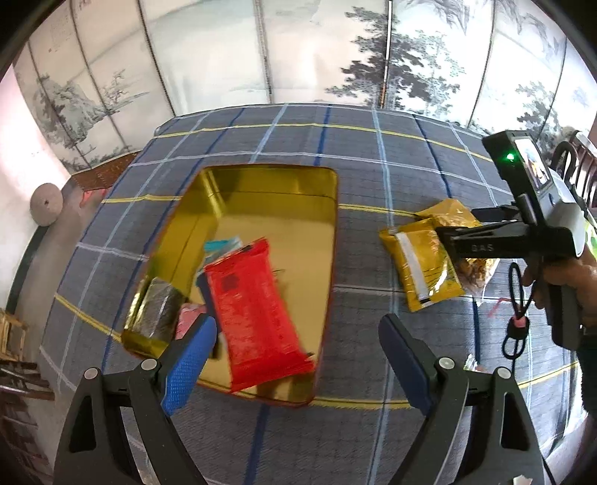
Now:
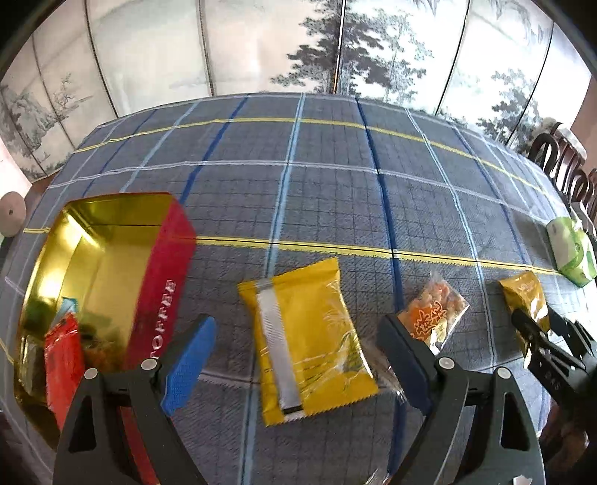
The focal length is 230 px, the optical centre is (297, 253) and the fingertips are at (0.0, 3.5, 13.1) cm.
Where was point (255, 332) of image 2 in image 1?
[397, 256]
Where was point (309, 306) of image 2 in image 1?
[425, 242]
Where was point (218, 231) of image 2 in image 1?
[350, 201]
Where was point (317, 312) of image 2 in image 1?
[429, 245]
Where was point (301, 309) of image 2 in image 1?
[421, 243]
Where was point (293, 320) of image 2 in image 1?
[418, 249]
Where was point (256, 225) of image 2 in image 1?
[375, 199]
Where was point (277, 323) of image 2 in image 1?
[411, 251]
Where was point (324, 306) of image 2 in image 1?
[431, 242]
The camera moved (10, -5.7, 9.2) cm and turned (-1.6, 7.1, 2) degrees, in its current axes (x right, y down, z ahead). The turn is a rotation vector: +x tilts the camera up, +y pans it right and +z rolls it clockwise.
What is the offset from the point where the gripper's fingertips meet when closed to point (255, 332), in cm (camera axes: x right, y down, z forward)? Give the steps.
In image 1: (397, 256)
Lens distortion: too large to triangulate
Estimated depth ≈ 13.8 cm
Right of the camera ≈ -2.6 cm
Down from the camera ≈ 5.0 cm
From the fingertips = (right, down, depth) - fingertips = (-2.6, 5.0, 13.8) - (0.0, 3.5, 13.1) = (-2.6, 1.5, 0.7) cm
Between the fingers? maybe
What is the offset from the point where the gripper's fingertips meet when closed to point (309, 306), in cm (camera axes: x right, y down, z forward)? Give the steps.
In image 1: (425, 242)
Lens distortion: too large to triangulate
Estimated depth ≈ 14.1 cm
Right of the camera = (x - centre x) · depth / focal length = (309 - 297) · 14.1 / 230 = 0.7 cm
Down from the camera = (y - centre y) · depth / focal length = (306 - 253) · 14.1 / 230 = 3.2 cm
From the fingertips = (right, down, depth) - fingertips = (0.7, 3.2, 14.1) - (0.0, 3.5, 13.1) = (0.7, -0.3, 1.0) cm
Between the fingers? maybe
